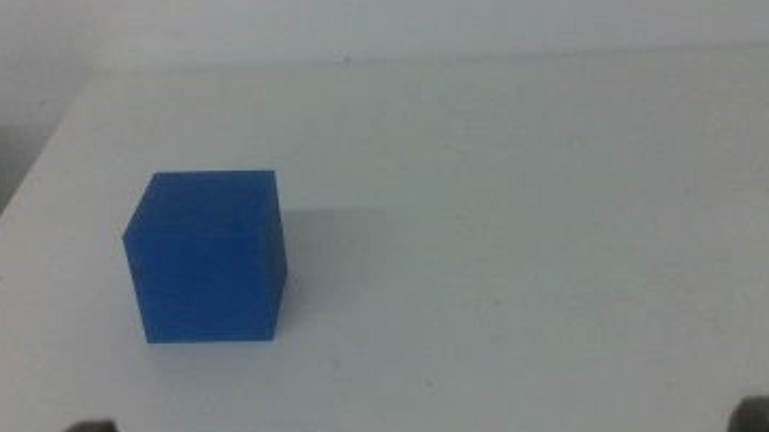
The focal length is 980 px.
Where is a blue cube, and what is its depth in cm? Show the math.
Pixel: (204, 232)
Opposite edges: (203, 173), (207, 340)
Size in the image = sqrt((207 - 203)^2 + (340 - 173)^2) = 167 px
True size ≈ 6.7 cm
Distance from the camera = focal length * true size / size in the image = 980 * 6.7 / 167 = 39.3 cm
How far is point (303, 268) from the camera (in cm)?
43.6
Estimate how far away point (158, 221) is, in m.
0.372
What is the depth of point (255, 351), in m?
0.388
